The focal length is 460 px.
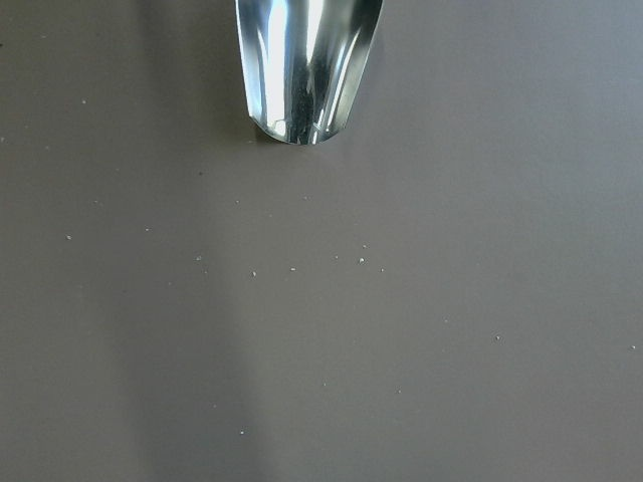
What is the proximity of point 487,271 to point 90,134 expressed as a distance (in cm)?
31.1

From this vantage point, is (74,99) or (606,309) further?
(606,309)

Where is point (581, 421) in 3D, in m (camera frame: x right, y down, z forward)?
(0.204, 0.144, 0.366)

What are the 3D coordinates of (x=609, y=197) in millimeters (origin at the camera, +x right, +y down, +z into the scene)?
(219, -32, 354)

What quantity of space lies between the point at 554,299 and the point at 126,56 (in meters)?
0.367

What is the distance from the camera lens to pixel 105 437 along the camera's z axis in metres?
0.352

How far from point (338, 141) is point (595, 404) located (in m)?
0.289

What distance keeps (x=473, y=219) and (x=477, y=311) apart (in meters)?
0.071

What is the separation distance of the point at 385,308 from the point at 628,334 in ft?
0.634

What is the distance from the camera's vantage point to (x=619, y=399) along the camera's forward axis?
1.202 feet

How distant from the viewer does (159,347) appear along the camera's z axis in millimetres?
349

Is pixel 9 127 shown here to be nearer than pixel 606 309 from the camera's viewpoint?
Yes

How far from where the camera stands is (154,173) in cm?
34.0

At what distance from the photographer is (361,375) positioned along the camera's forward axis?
357mm

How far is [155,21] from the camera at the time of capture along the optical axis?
33.3 cm

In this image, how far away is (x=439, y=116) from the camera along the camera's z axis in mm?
345

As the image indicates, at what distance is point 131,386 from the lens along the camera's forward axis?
1.149ft

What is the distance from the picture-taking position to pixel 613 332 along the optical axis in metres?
0.362

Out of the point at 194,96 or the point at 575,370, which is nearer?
the point at 194,96

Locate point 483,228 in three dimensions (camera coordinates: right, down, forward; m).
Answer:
(0.122, -0.008, 0.352)

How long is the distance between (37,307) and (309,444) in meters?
0.229
